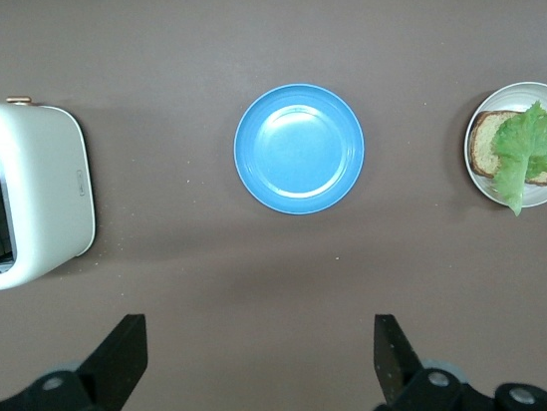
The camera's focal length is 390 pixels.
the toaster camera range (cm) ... 44.7
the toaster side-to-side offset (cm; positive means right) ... -29.0
